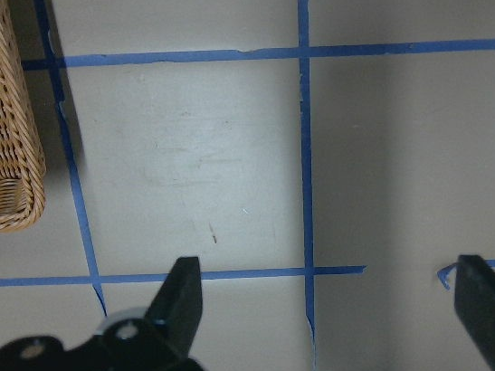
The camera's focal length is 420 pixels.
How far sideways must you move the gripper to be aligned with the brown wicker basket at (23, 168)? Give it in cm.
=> 25.5 cm to the left
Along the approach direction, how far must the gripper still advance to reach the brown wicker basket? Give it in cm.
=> 20.5 cm
